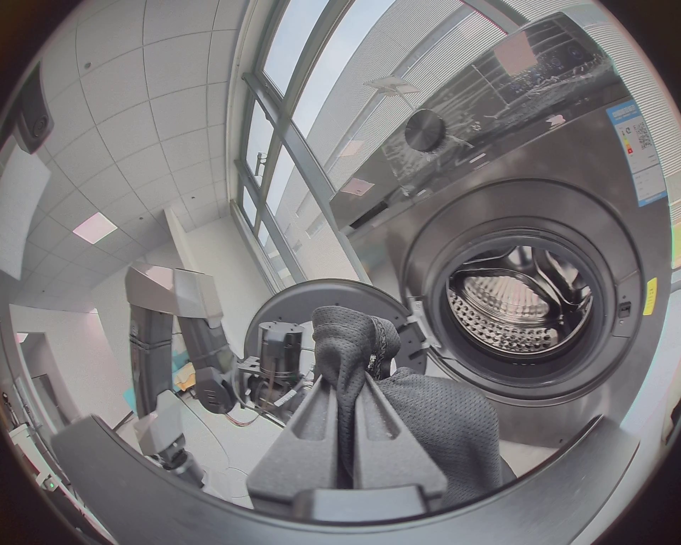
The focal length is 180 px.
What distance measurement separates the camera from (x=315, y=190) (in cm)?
129.4

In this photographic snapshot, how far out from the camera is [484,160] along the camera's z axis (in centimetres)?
16.9

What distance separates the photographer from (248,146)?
2.125m

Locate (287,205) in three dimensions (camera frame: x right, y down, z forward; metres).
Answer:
(-0.650, -0.803, 2.113)

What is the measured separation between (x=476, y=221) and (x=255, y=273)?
3.997 m

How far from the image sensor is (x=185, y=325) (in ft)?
0.677

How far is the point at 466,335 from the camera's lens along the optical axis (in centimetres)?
38.0

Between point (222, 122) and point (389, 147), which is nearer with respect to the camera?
point (389, 147)

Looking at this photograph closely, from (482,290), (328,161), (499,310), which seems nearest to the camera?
(499,310)

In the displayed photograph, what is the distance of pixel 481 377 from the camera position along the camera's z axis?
12.42 inches

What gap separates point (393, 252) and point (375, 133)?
2.985 feet

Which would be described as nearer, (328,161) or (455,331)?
(455,331)

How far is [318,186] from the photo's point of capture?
1303 mm

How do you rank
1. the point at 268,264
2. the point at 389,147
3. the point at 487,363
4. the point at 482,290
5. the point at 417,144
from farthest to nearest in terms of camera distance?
1. the point at 268,264
2. the point at 482,290
3. the point at 487,363
4. the point at 389,147
5. the point at 417,144

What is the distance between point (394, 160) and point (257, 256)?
11.969 ft

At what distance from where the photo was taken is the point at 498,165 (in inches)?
6.30

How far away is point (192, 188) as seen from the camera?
92.85 inches

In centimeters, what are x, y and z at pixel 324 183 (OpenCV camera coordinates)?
(-13.1, -67.9, 132.2)

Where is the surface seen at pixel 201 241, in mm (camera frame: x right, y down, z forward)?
(-2977, -654, 3310)

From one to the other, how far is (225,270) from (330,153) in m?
3.296

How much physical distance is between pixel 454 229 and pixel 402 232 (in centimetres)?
9.5

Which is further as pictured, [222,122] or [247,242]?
[247,242]

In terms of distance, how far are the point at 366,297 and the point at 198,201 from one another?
3816 mm
